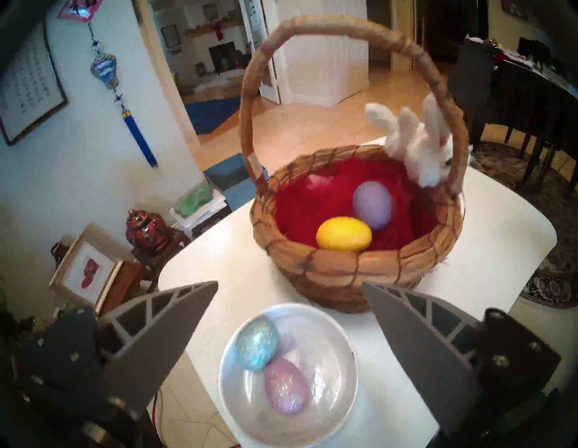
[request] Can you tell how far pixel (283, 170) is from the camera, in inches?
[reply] about 11.8 in
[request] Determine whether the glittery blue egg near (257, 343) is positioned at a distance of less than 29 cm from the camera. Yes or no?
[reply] yes
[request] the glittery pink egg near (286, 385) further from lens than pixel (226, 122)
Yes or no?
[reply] no
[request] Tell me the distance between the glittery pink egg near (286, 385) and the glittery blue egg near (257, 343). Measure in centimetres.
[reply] about 4.8 cm
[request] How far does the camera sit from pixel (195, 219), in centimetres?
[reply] about 122.6 cm
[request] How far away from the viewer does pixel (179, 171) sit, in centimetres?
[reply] about 135.2 cm
